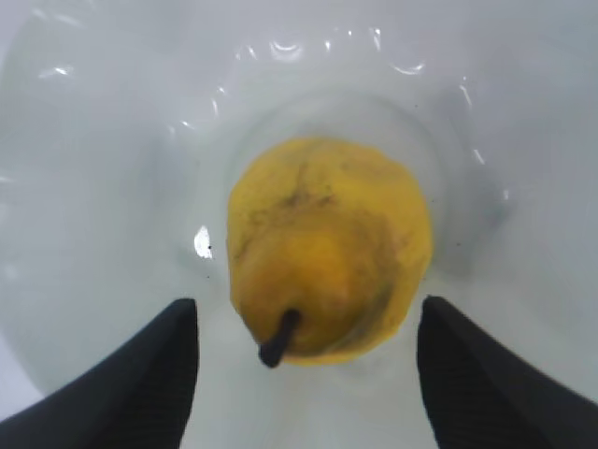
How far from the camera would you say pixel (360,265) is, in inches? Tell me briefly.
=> About 4.3 inches from the camera.
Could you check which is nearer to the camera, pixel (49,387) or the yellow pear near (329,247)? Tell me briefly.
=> The yellow pear near (329,247), I think.
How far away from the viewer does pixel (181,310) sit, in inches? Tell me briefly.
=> Looks like 4.3 inches.
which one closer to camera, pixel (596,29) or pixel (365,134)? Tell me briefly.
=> Pixel (596,29) is closest.
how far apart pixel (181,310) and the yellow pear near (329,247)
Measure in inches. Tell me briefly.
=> That's roughly 1.5 inches.
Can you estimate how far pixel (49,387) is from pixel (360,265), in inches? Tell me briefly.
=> Somewhere around 3.9 inches.
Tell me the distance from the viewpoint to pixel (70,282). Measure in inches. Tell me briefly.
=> Somewhere near 5.9 inches.
